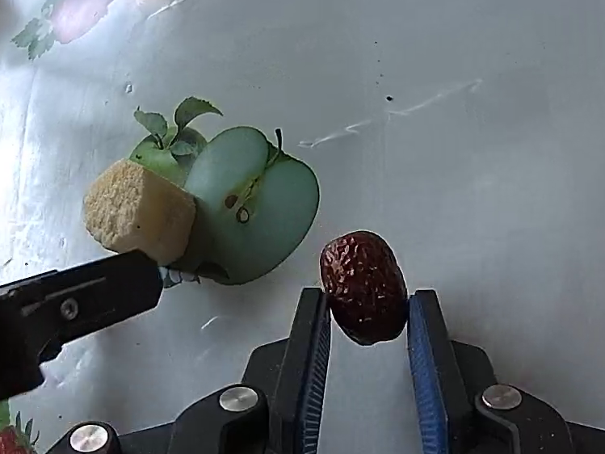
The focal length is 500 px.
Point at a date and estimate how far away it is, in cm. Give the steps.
Position in the image: (363, 285)
Edges: (346, 233), (384, 342)
Span in the image = √((384 − 346)² + (342 − 233)²) = 115 px
Real span ≈ 3.0 cm
Depth = focal length × real span / span in the image = 500 × 3.0 / 115 = 13.0 cm
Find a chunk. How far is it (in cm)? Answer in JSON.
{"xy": [137, 206], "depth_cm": 14.9}
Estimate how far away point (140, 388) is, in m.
0.16
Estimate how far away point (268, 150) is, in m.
0.18
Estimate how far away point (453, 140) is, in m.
0.16
